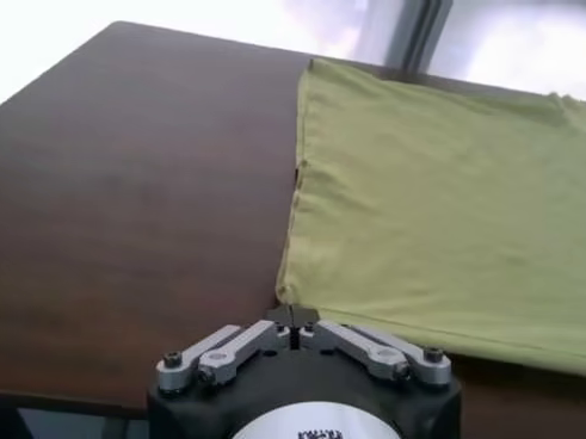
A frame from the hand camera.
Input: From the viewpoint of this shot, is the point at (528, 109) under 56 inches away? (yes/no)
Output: Yes
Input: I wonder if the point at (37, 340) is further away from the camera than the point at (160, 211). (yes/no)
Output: No
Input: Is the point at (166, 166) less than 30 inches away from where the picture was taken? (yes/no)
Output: Yes
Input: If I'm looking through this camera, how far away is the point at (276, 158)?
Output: The point at (276, 158) lies at roughly 15 inches from the camera.
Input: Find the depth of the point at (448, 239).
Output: In camera coordinates, the point at (448, 239) has a depth of 13 inches.
